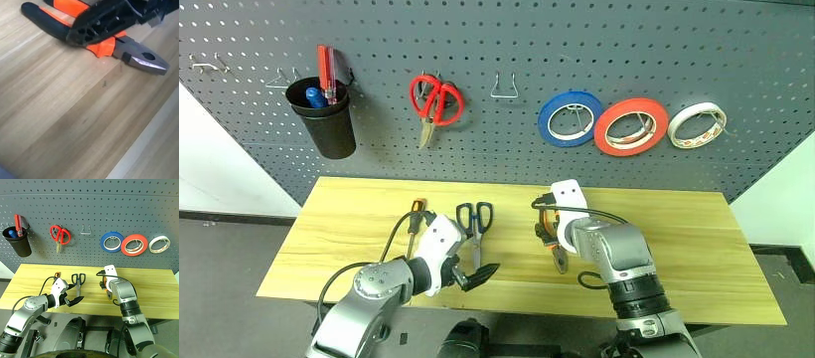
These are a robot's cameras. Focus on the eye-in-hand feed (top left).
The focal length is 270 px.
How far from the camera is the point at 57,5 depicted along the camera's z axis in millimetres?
287

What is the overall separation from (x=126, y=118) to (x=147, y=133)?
0.069ft

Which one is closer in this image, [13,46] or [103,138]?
[103,138]

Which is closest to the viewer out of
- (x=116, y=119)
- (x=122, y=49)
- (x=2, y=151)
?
(x=2, y=151)

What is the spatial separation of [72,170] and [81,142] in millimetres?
24

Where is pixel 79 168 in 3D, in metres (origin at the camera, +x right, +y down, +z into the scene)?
(-0.008, 0.058, 0.194)

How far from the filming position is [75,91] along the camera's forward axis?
9.33 inches

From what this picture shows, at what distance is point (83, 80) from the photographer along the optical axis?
0.25m

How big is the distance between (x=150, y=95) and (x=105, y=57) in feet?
0.19

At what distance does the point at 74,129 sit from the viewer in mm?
213

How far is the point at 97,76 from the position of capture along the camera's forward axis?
0.25 meters

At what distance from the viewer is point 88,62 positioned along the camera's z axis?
262 mm

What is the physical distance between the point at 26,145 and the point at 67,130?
3.5 centimetres

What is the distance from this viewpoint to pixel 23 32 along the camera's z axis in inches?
10.69

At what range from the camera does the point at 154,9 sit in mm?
196

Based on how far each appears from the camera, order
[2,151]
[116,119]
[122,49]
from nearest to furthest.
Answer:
[2,151] < [116,119] < [122,49]

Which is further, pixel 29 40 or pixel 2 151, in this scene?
pixel 29 40

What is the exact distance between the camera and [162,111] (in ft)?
0.79

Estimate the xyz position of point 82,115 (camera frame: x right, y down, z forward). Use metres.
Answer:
(-0.007, 0.022, 0.224)

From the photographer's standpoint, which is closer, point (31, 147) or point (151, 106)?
point (31, 147)

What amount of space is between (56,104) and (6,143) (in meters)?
0.05

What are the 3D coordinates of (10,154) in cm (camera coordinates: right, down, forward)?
(-5.8, 4.8, 19.0)

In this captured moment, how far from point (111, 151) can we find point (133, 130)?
28mm
